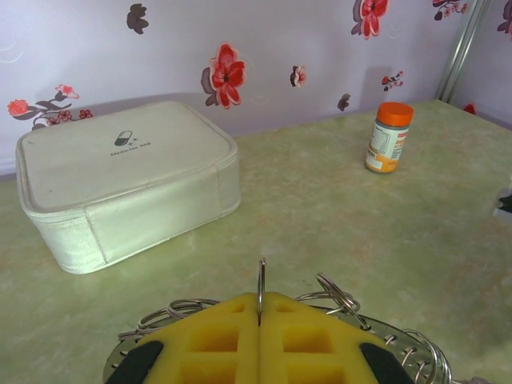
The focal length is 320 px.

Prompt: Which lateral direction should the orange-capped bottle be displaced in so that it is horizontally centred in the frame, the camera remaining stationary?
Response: Left

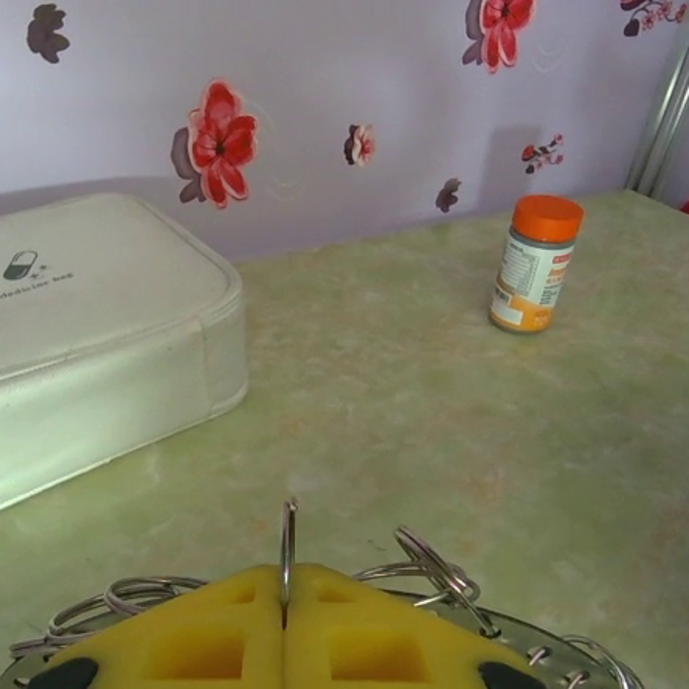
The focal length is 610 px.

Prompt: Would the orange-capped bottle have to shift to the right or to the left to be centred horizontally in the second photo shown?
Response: Left

